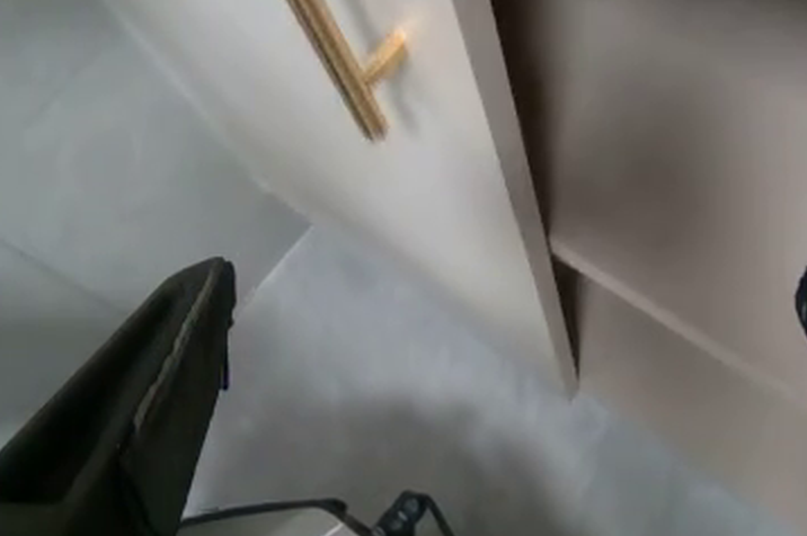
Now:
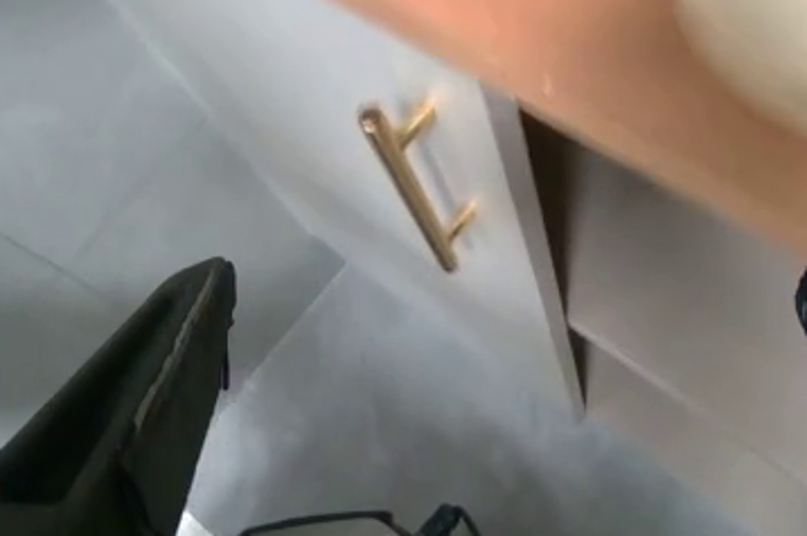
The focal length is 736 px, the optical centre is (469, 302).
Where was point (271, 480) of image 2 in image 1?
[222, 470]
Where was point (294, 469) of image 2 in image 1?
[247, 457]
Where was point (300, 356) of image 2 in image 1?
[258, 330]
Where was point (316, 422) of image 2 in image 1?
[274, 403]
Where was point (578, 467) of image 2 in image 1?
[570, 451]
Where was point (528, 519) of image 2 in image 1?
[513, 511]
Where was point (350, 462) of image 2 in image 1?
[311, 448]
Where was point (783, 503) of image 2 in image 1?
out of view
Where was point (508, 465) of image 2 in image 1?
[490, 449]
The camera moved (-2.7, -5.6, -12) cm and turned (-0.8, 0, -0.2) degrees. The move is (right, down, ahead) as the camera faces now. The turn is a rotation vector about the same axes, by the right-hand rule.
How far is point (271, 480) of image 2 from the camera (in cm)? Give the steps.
In image 1: (222, 470)
Lens distortion: small
Corrected for the turn = (222, 470) rotated by (0.8, 0, 0.2) degrees = (222, 458)
Parallax in x = 222 - 271 = -49 px
Pixels from centre = 222 - 469 = -247 px
Depth = (focal length * move right - pixels from centre * move ahead) / parallax = (736 * (-2.7) - (-247) * (-12)) / (-49) = (-1987.2 - 2964) / (-49) = -4951.2 / (-49) = 101.0 cm
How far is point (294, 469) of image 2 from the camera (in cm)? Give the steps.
In image 1: (247, 457)
Lens distortion: small
Corrected for the turn = (247, 457) rotated by (0.8, 0, 0.2) degrees = (247, 446)
Parallax in x = 247 - 294 = -47 px
Pixels from centre = 247 - 469 = -222 px
Depth = (focal length * move right - pixels from centre * move ahead) / parallax = (736 * (-2.7) - (-222) * (-12)) / (-47) = (-1987.2 - 2664) / (-47) = -4651.2 / (-47) = 99.0 cm
